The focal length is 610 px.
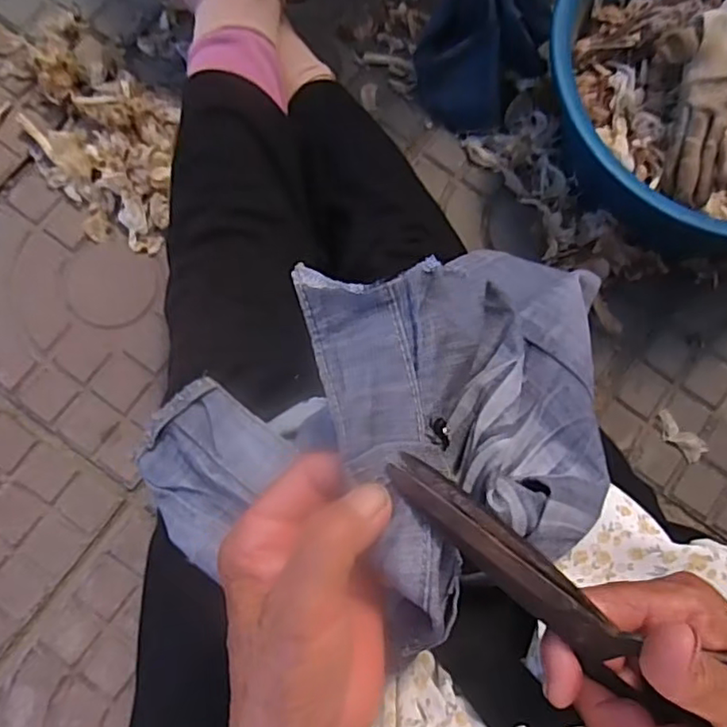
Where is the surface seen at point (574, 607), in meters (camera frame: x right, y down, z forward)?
(0.078, 0.091, 0.214)

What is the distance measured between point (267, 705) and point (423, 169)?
579 millimetres

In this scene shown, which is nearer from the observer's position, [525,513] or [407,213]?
[525,513]

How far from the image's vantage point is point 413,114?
68.7 cm

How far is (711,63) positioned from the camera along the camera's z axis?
52.5 centimetres

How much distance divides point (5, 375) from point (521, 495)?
554mm

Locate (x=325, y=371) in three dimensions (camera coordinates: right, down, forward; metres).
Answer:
(-0.014, 0.004, 0.244)

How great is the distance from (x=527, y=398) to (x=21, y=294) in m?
0.541

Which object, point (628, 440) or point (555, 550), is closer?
point (555, 550)

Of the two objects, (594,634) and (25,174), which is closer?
(594,634)

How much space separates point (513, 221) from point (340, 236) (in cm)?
23.1

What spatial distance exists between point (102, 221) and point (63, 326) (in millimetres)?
116

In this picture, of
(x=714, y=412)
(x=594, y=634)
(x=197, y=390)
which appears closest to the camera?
(x=594, y=634)

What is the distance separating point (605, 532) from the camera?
315 millimetres

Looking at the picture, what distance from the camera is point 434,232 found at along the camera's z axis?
493 mm

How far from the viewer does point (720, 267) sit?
0.612m

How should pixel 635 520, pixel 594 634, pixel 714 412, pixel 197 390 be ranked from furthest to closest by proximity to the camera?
1. pixel 714 412
2. pixel 197 390
3. pixel 635 520
4. pixel 594 634

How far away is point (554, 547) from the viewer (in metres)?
0.299

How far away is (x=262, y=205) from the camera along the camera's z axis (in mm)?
489

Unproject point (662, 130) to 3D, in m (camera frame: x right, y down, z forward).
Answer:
(0.278, -0.212, 0.569)

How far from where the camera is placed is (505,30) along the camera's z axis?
0.610m

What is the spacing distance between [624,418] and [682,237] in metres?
0.193

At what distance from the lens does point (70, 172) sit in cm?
67.1
